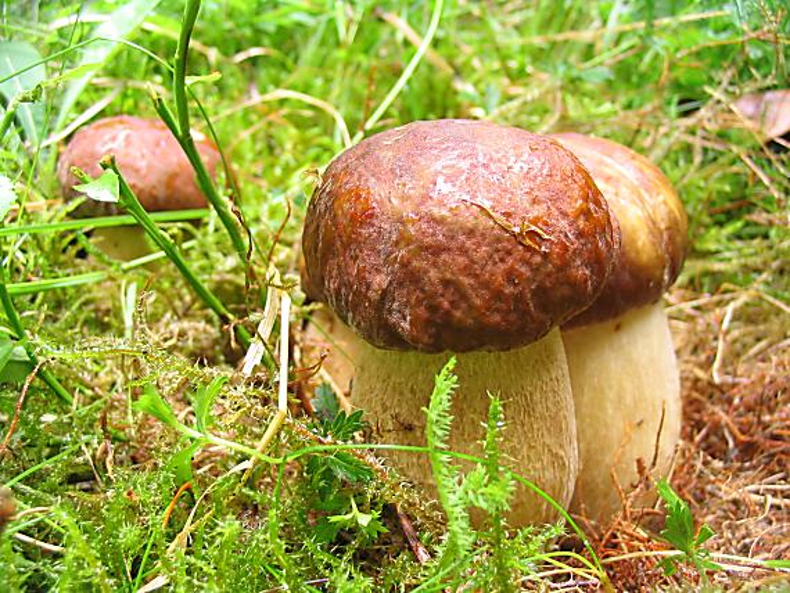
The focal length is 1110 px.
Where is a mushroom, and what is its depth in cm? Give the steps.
Position in the image: (463, 286)
Opposite edges: (416, 122), (530, 521)
Span in the image = √((530 - 416)² + (521 - 122)²) = 415 px
Physical span ≈ 10.0 cm
Distance from the camera = focal length · physical span / span in the image = 1110 · 10.0 / 415 = 26.7 cm
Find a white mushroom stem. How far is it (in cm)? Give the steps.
Position in the image: (478, 377)
Opposite edges: (356, 377), (575, 441)
Span in the image = √((575 - 356)² + (441 - 377)²) = 228 px
Physical span ≈ 6.0 cm
Distance from the camera = focal length · physical span / span in the image = 1110 · 6.0 / 228 = 29.2 cm
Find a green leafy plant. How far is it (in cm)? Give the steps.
Position in the image: (338, 474)
Opposite edges: (326, 384), (345, 528)
Span in the image = √((345 - 326)² + (528 - 384)²) = 145 px
Physical span ≈ 3.6 cm
Distance from the camera = focal length · physical span / span in the image = 1110 · 3.6 / 145 = 27.6 cm
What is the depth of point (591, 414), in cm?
32.9
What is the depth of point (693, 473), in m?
0.36
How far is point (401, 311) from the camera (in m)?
0.26
